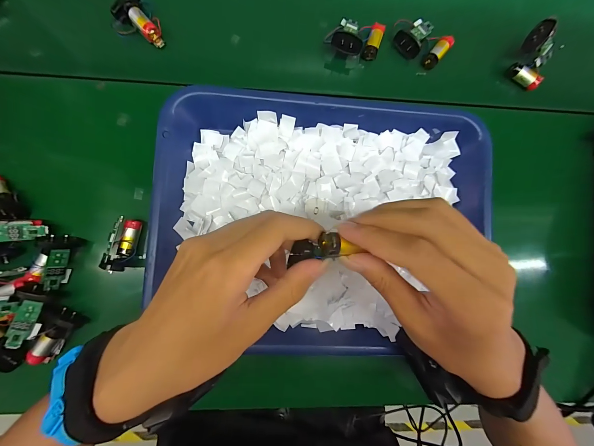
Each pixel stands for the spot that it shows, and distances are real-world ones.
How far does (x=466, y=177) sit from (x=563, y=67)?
20.8cm

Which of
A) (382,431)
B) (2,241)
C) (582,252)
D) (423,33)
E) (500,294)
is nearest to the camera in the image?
(500,294)

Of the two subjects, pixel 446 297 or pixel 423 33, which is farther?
pixel 423 33

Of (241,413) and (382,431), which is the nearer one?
(241,413)

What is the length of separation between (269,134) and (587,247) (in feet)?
1.361

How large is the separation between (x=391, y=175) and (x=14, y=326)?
1.269 ft

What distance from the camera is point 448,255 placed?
0.135 metres

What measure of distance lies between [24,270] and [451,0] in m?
0.590

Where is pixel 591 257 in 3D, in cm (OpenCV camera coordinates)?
(36.2, 4.3, 31.0)

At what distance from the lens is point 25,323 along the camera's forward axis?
22.9 centimetres

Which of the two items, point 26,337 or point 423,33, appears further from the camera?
point 423,33

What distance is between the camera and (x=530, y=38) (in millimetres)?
287

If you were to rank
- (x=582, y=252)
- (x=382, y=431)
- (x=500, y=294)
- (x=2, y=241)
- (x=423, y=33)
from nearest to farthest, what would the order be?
(x=500, y=294), (x=2, y=241), (x=423, y=33), (x=582, y=252), (x=382, y=431)

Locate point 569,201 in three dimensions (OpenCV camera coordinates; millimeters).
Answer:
(373, -29, 346)

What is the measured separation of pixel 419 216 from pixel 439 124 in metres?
0.185

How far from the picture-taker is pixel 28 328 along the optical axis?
23.1 centimetres

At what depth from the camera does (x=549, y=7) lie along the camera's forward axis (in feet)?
1.026

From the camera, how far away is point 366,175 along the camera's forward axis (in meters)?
0.272

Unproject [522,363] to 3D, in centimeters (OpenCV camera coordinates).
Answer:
(15.6, 9.7, 17.5)

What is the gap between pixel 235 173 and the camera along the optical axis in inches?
10.21

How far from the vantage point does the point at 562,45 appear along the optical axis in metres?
0.316

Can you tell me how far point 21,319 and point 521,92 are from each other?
1.946 ft

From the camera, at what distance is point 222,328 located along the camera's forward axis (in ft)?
0.449
